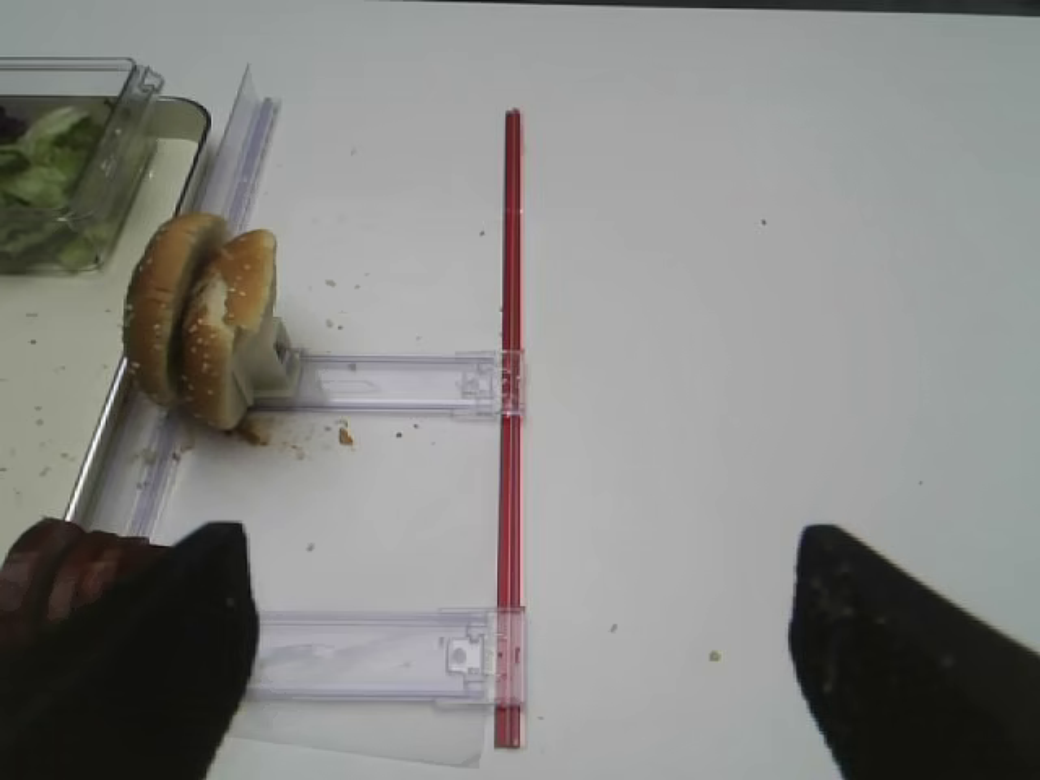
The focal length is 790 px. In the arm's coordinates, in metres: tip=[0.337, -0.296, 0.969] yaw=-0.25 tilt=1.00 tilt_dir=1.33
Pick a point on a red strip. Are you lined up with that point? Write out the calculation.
Red strip: pixel (507, 715)
Spot straight below the gripper: below the image
Gap right in the image: about -0.009 m
Gap up in the image: about 0.030 m
Image right, in the arm's axes = (cos(yaw), sin(yaw)) = (cos(-0.25), sin(-0.25)) = (0.969, -0.247)
Image up, in the arm's axes = (-sin(yaw), cos(yaw)) = (0.247, 0.969)
Move = gap right * image right + gap up * image up = -0.009 * (0.969, -0.247) + 0.030 * (0.247, 0.969) = (-0.001, 0.031) m
New position = tip + move = (0.337, -0.296) + (-0.001, 0.031) = (0.336, -0.265) m
Length of the move = sqrt((-0.001)^2 + 0.031^2) = 0.031 m
Lined up (within 0.02 m)? 0.031 >= 0.02, so no
